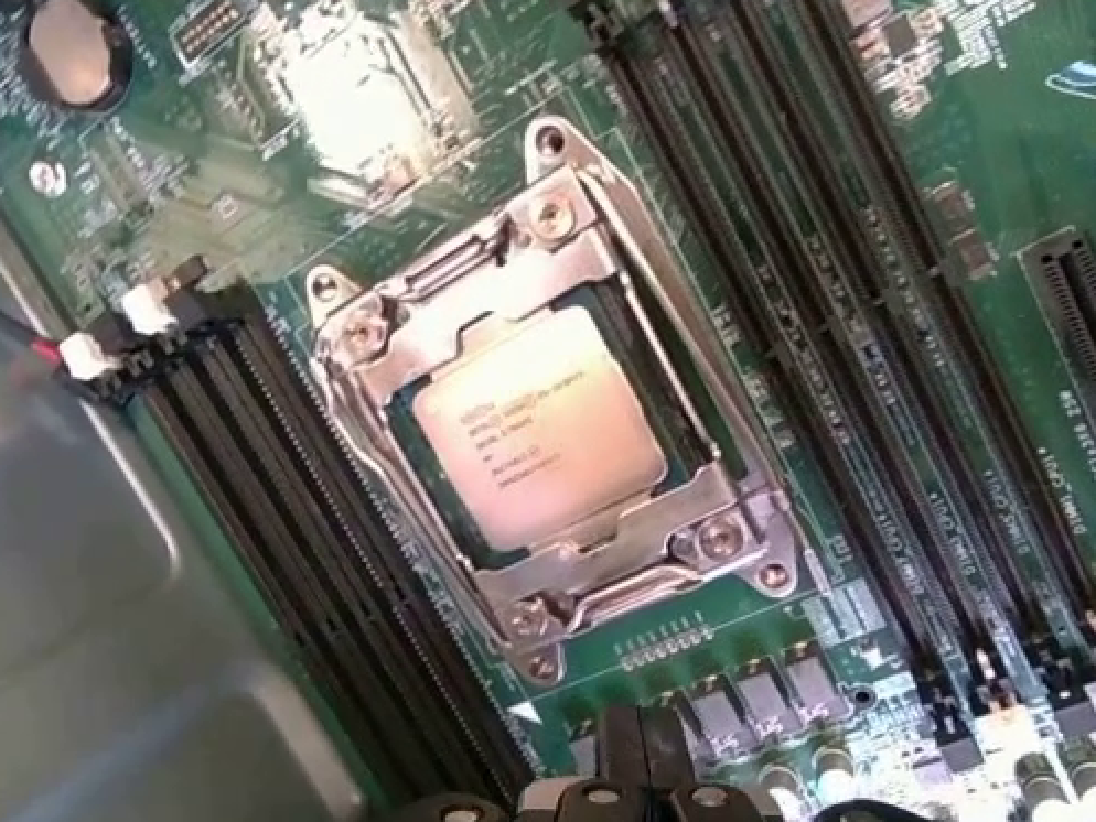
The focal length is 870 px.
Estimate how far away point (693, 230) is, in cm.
16.0
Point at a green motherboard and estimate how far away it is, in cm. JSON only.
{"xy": [925, 181], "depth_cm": 15.1}
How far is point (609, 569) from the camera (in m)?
0.180
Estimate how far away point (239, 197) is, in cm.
18.3
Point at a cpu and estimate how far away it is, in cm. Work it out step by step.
Location: (539, 428)
Endpoints: (448, 477), (627, 381)
Size in the image = sqrt((627 - 448)**2 + (477 - 381)**2) = 203 px
Physical size ~ 4.3 cm
Distance from the camera = focal length * physical size / size in the image = 870 * 4.3 / 203 = 18.4 cm
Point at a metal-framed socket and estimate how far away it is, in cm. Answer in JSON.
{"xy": [713, 545], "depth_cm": 17.3}
